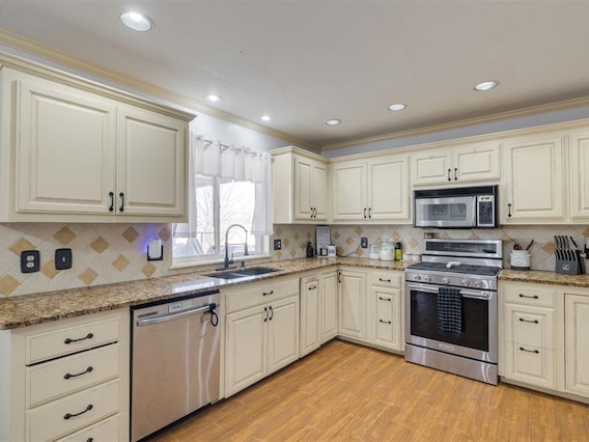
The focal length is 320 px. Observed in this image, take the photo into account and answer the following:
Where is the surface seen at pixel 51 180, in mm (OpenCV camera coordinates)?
(-1410, -237, 1828)

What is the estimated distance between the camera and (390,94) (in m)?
2.83

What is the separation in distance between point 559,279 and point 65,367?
3.46 metres

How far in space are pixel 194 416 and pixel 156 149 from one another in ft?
6.43

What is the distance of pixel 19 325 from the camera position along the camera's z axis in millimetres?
1446

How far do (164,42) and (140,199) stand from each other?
3.42 feet

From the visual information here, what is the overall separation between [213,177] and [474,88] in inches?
97.5

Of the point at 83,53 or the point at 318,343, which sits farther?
the point at 318,343

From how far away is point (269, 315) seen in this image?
111 inches

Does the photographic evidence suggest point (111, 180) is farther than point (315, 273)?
No

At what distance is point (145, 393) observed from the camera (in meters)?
1.95

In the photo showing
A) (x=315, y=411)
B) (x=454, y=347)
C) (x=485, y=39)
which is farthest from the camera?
(x=454, y=347)

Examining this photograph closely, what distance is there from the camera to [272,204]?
3.67 metres

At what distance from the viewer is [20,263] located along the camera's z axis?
196cm

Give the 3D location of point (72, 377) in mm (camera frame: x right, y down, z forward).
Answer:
(-1164, 817, 1650)

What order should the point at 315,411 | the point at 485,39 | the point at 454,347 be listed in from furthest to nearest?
the point at 454,347, the point at 315,411, the point at 485,39

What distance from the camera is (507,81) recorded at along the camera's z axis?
2.55m

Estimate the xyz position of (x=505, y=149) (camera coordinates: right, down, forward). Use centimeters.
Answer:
(202, -68, 303)

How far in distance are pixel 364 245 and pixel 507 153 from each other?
1.90m

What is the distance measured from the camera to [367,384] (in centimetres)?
277

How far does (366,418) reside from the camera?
228cm

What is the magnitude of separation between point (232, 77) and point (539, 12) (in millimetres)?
1963

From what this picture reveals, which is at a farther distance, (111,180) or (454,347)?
(454,347)
